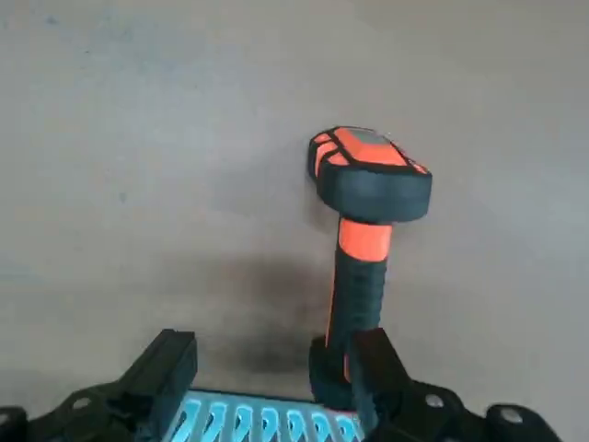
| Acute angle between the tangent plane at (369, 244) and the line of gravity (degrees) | 75 deg |
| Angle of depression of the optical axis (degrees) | 84 deg |
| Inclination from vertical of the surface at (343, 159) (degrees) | 27 deg |
